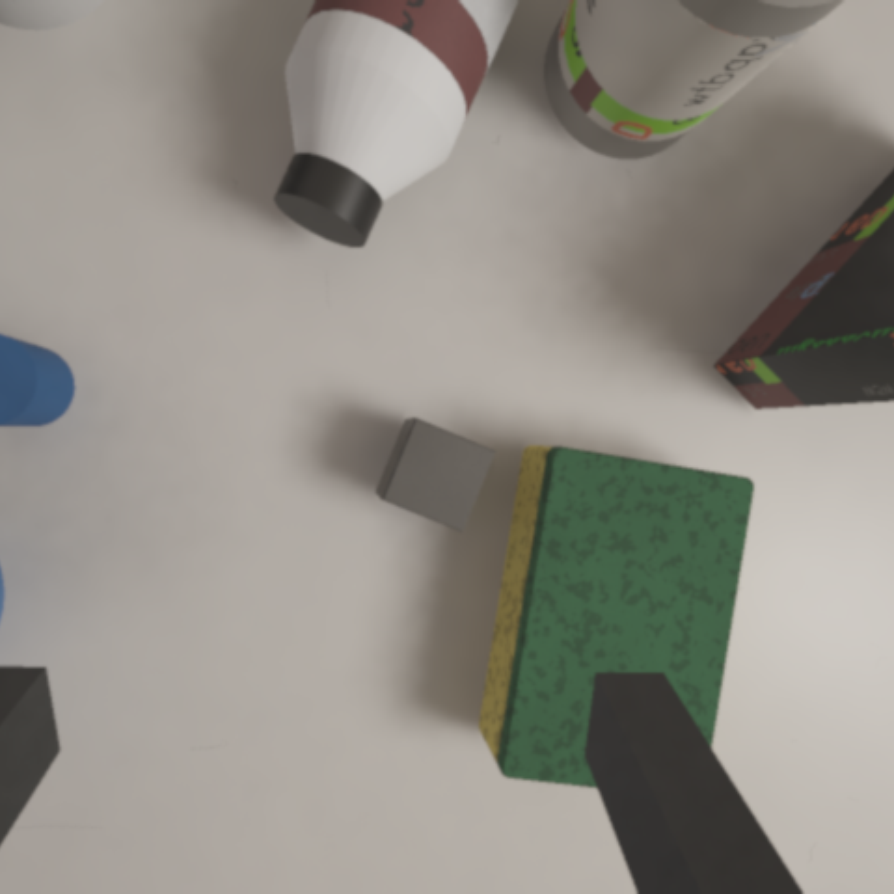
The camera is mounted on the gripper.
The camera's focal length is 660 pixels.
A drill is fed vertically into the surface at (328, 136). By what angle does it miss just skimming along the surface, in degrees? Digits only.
54
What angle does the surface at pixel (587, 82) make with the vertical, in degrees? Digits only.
0
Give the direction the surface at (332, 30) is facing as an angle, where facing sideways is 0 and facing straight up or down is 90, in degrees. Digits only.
57
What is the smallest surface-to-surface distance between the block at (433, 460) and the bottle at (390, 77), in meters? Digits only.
0.054
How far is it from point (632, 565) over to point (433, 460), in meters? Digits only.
0.070
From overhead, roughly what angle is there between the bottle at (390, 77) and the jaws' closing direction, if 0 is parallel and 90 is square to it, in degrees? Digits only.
67
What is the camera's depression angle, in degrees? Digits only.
80
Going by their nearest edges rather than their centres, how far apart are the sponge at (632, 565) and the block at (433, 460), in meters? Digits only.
0.016
